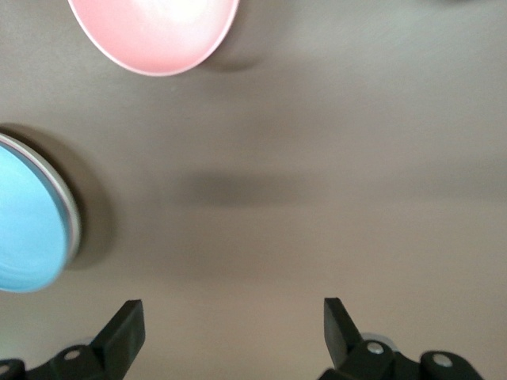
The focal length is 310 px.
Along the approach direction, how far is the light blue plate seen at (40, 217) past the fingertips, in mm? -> roughly 204 millimetres
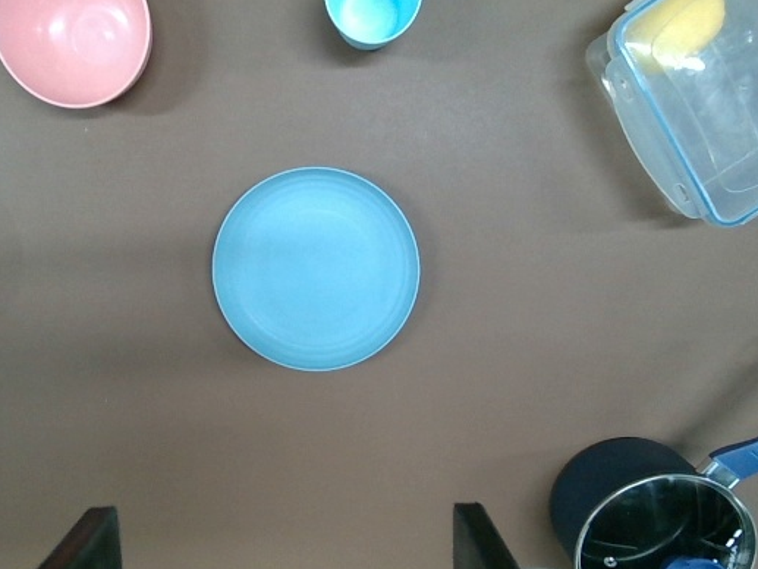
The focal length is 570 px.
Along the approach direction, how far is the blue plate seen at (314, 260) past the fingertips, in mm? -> roughly 410 millimetres
